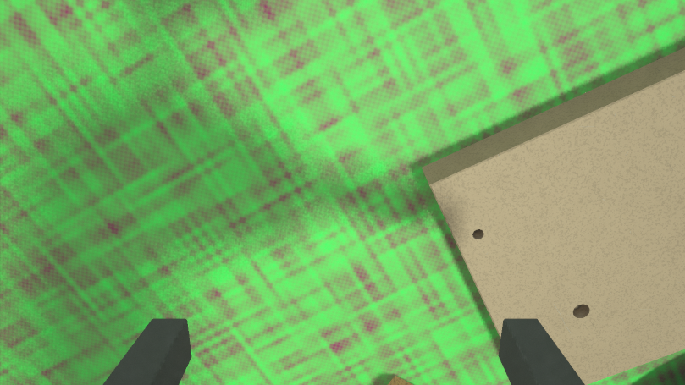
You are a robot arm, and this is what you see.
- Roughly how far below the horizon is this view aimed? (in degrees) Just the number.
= 69
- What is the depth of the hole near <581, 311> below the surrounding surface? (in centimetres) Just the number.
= 0.6
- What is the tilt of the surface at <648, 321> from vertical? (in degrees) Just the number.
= 90
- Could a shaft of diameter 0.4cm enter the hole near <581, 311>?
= yes
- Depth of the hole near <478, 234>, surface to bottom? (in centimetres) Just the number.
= 0.6
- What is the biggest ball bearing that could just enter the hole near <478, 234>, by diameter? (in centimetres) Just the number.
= 0.4
